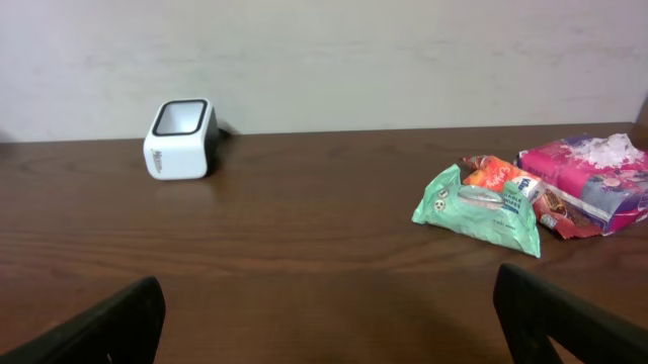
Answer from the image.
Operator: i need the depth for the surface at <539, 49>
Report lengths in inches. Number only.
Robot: 21.0
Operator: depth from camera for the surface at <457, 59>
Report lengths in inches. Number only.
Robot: 21.4
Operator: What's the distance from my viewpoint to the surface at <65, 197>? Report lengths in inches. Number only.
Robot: 18.1
